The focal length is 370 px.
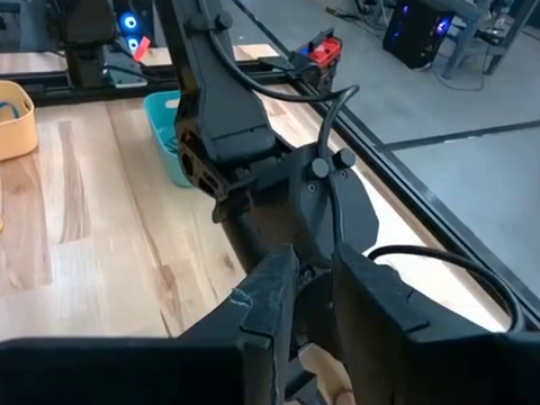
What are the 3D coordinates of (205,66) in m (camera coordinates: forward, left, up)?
(0.267, 0.047, 0.099)

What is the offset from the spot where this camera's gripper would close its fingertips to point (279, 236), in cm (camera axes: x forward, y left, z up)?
(12.5, 0.8, -0.4)

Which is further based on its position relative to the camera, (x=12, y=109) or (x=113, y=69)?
(x=113, y=69)

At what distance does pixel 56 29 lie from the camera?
0.508m

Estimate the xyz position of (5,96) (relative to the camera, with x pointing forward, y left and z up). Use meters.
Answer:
(0.502, 0.358, 0.144)

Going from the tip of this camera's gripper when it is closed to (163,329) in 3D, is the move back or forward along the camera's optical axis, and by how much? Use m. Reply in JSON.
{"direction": "forward", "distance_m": 0.242}

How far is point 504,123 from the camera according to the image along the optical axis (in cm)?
268.2

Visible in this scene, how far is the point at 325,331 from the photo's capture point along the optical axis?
260 mm

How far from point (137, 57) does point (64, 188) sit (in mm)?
290

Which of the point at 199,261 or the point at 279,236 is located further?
the point at 199,261

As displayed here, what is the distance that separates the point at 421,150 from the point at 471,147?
407 mm

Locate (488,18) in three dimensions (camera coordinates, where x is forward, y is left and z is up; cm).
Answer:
(331.5, -205.4, 172.5)

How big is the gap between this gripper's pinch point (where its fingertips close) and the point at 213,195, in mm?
173

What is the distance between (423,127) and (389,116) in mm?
239

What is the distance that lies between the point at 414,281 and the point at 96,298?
350mm

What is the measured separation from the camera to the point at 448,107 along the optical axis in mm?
2731

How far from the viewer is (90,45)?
543mm

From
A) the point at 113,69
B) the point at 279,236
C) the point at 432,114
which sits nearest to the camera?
the point at 279,236

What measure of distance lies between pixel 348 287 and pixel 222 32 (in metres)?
0.246

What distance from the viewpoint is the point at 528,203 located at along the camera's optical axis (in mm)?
2011

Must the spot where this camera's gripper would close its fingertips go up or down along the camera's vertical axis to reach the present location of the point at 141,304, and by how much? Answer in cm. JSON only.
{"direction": "down", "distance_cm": 8.2}

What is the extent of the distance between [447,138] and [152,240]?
7.944 feet

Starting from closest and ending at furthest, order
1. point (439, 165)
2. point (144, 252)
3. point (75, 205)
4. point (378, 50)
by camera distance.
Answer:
point (144, 252) < point (75, 205) < point (439, 165) < point (378, 50)

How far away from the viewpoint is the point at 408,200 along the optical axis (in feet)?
1.712

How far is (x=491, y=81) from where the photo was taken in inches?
126.48

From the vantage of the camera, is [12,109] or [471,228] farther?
[471,228]

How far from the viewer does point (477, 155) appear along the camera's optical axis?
7.545 feet
